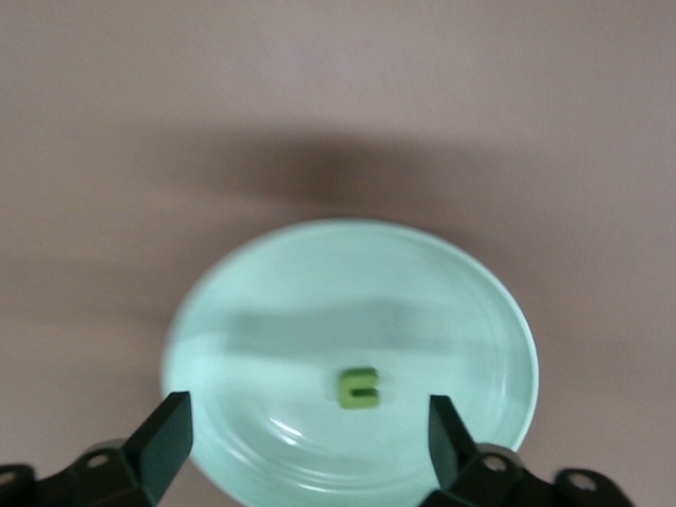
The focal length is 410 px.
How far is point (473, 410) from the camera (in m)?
0.237
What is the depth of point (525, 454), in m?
0.259
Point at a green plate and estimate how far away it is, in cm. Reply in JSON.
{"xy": [324, 306], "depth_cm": 22.3}
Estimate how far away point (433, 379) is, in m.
0.237
